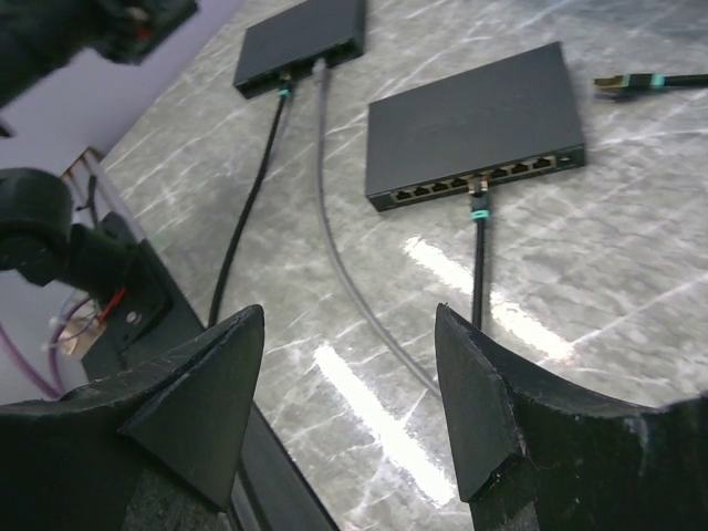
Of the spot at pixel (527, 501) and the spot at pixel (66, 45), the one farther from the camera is the spot at pixel (66, 45).
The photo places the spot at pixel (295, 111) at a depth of 0.47 m.
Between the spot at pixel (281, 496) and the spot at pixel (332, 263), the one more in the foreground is the spot at pixel (281, 496).
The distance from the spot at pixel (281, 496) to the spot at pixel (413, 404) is 0.11 m.
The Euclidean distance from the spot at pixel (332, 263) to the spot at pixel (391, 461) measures 0.16 m.
